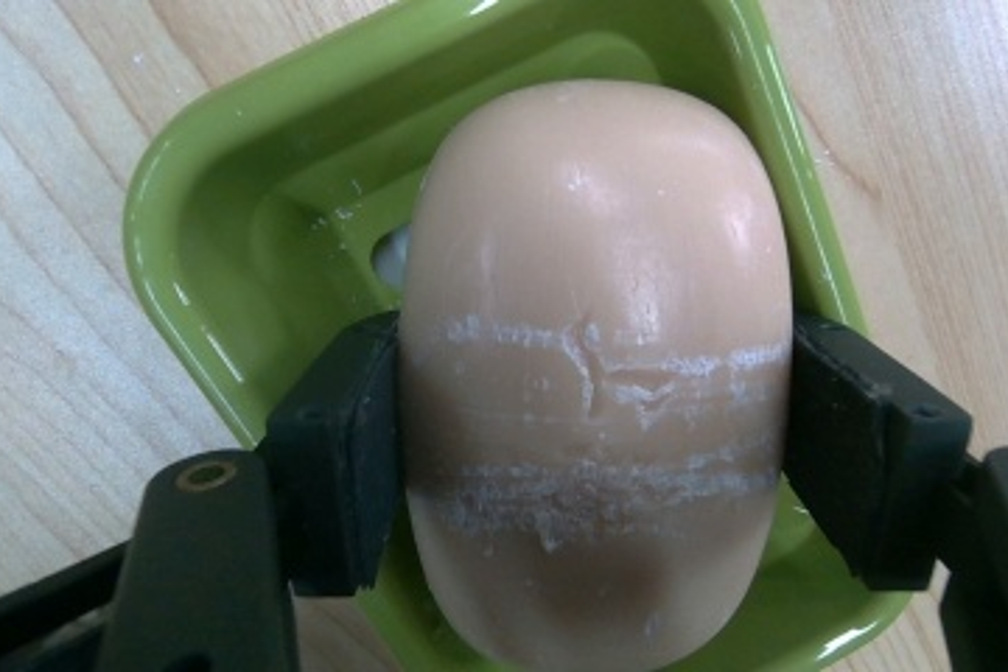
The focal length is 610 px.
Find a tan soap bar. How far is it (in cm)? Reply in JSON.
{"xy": [595, 315], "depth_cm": 7.3}
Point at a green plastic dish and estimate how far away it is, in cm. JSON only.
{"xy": [278, 175], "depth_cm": 9.3}
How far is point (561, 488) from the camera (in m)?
0.078
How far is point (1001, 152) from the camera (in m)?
0.137
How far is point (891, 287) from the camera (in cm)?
14.1
